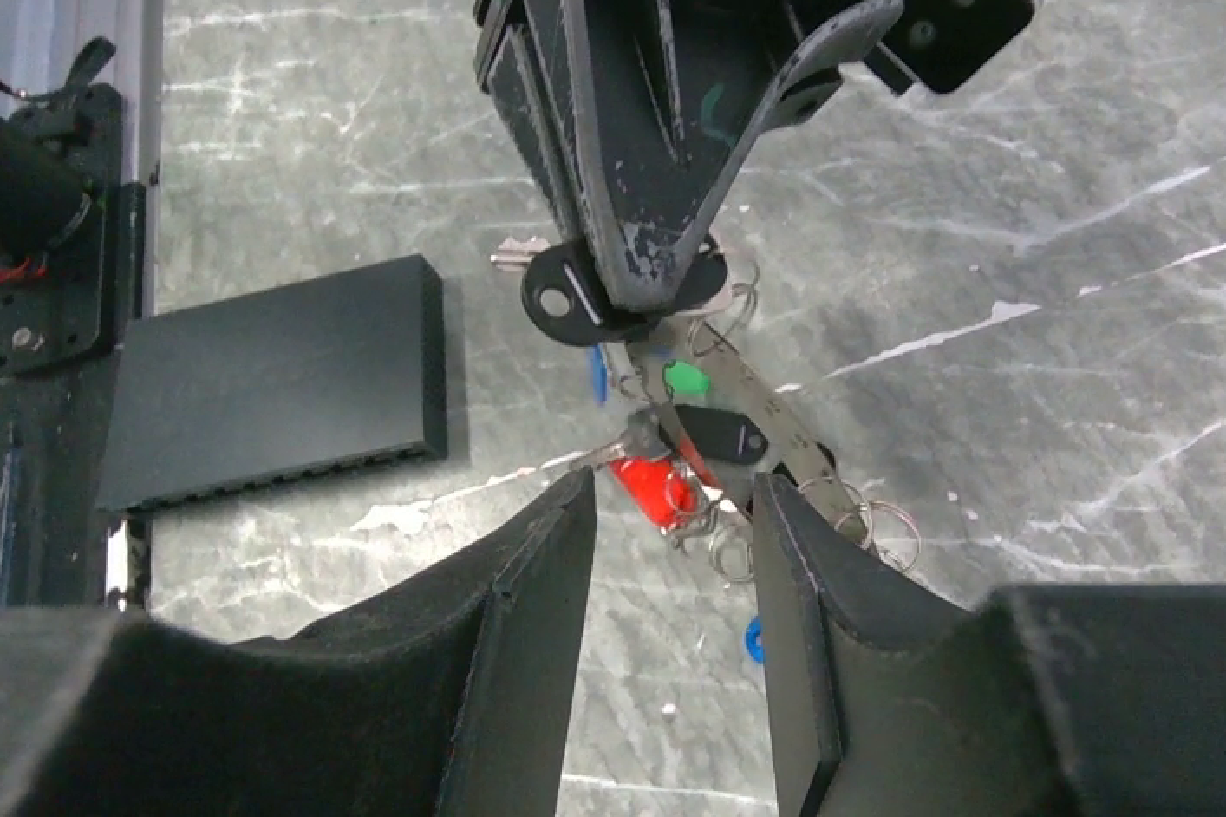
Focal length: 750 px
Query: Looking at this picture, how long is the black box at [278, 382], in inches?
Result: 6.4 in
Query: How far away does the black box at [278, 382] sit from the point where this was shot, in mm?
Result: 354 mm
